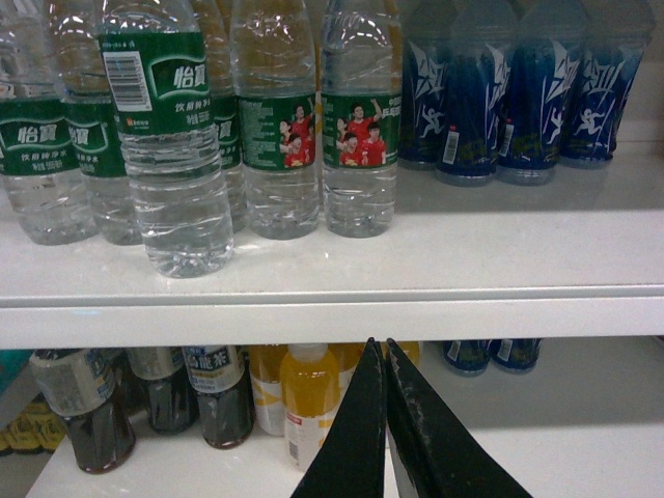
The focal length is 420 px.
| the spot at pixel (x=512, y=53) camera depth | 41.8 cm |
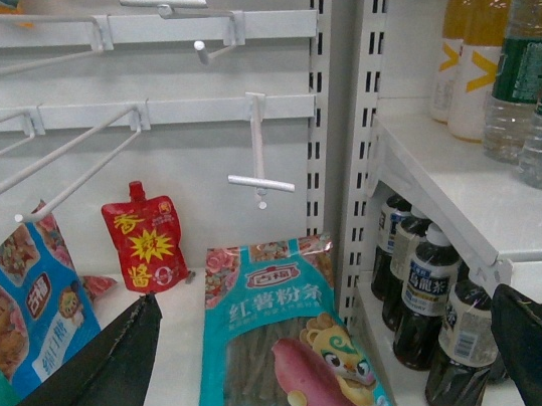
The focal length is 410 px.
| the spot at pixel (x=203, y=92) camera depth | 53.5 cm |
